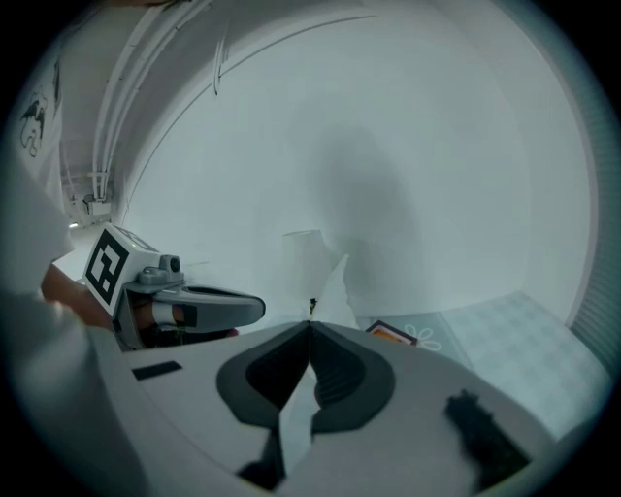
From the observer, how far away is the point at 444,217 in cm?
37.0

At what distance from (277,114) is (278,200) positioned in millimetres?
366

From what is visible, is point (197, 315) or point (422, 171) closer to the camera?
point (197, 315)

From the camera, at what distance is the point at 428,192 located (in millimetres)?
374

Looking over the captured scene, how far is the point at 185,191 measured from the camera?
2.366ft

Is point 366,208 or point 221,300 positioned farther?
point 366,208

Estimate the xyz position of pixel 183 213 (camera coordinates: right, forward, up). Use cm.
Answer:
(-82.6, 76.2, 21.7)

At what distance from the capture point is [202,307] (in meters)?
0.099

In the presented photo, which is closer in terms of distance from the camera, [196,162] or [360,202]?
[360,202]

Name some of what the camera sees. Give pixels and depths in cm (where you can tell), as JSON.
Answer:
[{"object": "box", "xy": [392, 334], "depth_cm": 32.6}, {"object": "tissue", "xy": [336, 288]}]

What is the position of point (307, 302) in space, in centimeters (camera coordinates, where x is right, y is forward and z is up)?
(-1.8, 58.5, -23.2)

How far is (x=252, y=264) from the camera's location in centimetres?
63.7

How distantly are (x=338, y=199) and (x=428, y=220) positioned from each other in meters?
0.305

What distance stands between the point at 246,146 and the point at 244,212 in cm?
29.3

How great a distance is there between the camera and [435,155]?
33.9 cm

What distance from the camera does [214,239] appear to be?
27.22 inches

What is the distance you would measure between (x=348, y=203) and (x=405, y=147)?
0.871ft

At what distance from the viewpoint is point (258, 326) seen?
604 mm
